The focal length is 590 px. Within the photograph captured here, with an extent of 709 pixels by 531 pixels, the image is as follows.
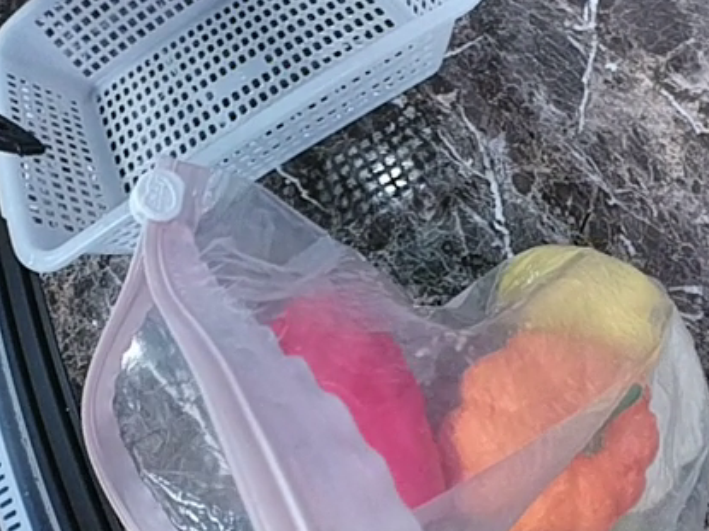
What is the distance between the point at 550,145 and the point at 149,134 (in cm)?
31.5

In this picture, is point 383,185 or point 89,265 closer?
point 383,185

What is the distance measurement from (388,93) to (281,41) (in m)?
0.114

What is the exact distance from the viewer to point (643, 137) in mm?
364

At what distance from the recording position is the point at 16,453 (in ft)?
1.352

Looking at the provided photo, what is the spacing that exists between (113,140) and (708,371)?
1.590 feet

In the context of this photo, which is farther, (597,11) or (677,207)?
(597,11)

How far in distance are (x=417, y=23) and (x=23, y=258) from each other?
0.913 ft

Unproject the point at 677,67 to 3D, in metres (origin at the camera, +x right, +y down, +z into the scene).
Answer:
(0.238, -0.146, 0.370)

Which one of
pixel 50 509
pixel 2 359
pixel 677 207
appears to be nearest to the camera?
pixel 677 207

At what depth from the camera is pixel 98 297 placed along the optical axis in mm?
432

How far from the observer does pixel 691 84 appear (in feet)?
1.196

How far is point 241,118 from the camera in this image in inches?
17.24

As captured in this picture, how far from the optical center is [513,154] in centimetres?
38.3

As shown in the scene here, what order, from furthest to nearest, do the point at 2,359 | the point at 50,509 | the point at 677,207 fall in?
the point at 2,359 > the point at 50,509 > the point at 677,207

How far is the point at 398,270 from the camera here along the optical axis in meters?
0.381

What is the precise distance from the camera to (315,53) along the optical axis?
43.9 centimetres

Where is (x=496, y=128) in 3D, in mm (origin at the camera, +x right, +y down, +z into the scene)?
(98, -95, 392)

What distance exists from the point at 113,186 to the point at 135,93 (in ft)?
0.306

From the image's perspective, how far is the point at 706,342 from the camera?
0.319 metres

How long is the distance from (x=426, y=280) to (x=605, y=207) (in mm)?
128

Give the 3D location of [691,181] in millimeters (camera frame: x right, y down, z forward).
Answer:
(226, -57, 347)

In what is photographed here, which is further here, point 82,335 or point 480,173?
point 82,335
